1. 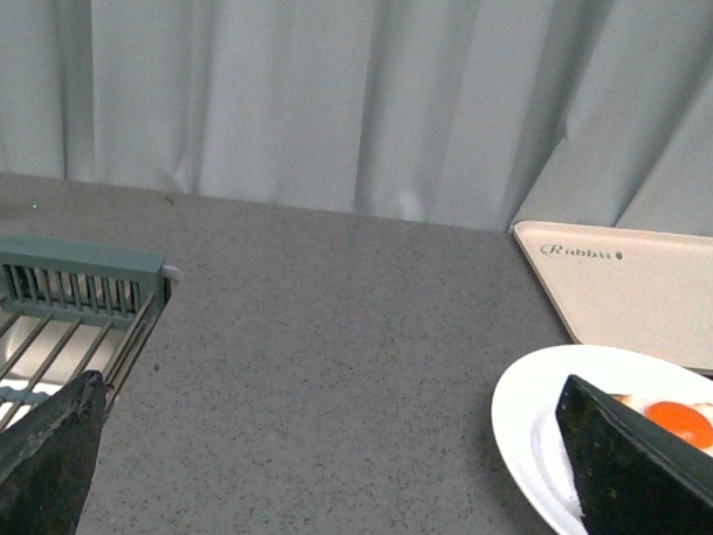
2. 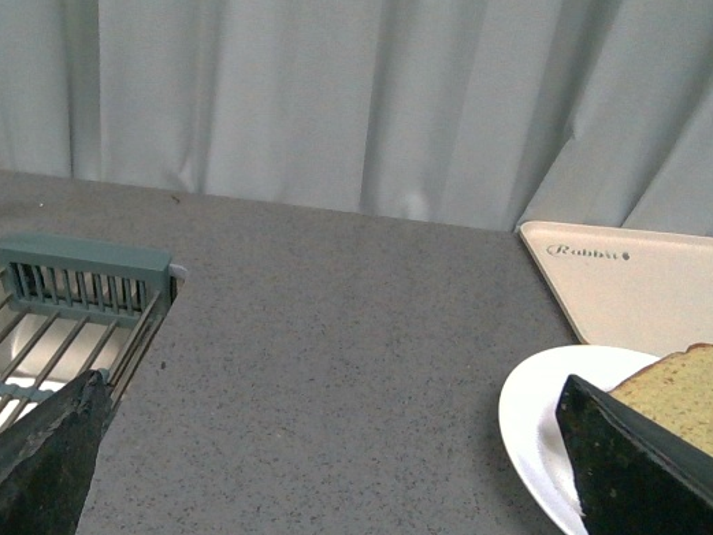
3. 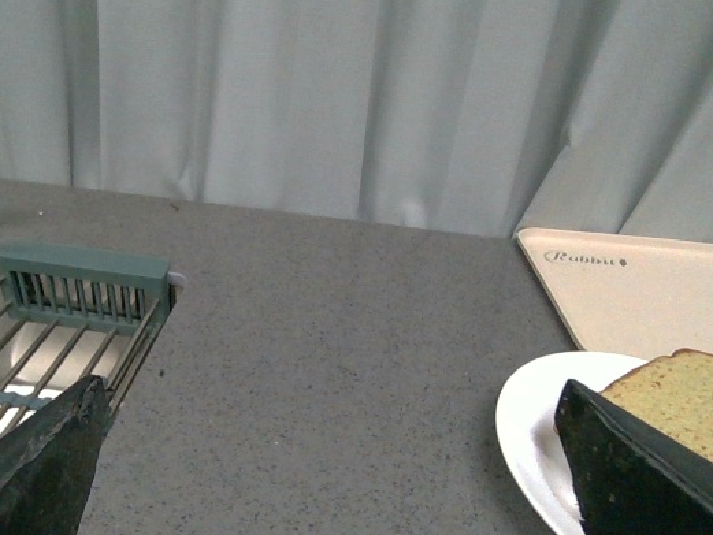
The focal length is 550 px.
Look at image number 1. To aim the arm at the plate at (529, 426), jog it 0.176 meters to the right and 0.218 meters down.
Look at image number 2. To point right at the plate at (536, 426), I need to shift 0.179 meters to the right and 0.216 meters down.
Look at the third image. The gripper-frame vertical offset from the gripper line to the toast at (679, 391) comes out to 0.179 meters down.
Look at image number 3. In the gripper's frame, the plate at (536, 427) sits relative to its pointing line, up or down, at 0.222 meters down.
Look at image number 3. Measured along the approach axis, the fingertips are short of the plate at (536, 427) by 0.217 meters.
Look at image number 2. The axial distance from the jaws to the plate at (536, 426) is 0.213 meters.
